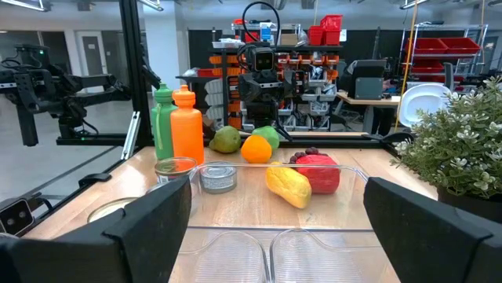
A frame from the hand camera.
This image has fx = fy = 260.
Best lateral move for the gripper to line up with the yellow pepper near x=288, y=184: right.
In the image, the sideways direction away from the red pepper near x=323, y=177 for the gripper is left.
